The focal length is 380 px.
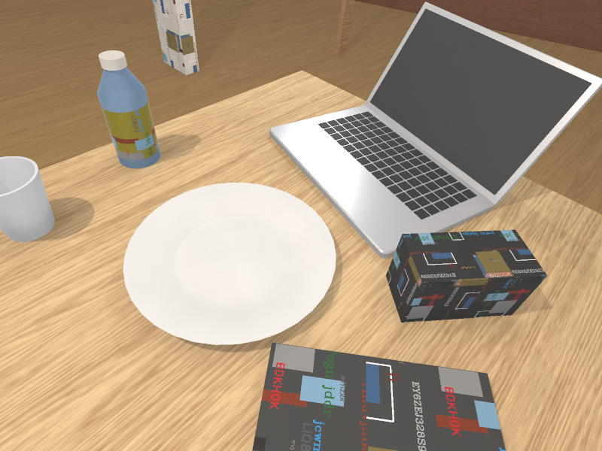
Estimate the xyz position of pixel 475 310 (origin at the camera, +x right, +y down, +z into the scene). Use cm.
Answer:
(18.9, 9.3, 40.7)

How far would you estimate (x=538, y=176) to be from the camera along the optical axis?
1.699 meters

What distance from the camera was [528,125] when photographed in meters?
0.514

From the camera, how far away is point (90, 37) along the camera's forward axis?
2.393 metres

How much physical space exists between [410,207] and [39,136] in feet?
5.693

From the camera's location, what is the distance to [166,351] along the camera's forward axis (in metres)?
0.367

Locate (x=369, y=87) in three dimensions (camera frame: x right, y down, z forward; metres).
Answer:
(0.403, -0.808, 2.197)

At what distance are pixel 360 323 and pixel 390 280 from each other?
6.5 cm

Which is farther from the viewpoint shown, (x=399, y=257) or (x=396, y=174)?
(x=396, y=174)

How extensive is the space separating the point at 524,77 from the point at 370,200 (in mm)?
271

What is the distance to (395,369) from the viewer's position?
358 millimetres

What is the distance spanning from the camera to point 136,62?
2.203 metres

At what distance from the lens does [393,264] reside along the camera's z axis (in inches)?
16.74

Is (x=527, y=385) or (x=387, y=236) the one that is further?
(x=387, y=236)

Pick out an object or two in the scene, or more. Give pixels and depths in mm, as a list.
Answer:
- laptop (438,130): 609 mm
- box (461,275): 363 mm
- bottle (127,113): 494 mm
- cup (24,202): 409 mm

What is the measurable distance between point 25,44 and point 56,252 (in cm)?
253.3

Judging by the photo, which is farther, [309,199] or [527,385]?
[309,199]

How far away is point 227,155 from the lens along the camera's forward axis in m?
0.595
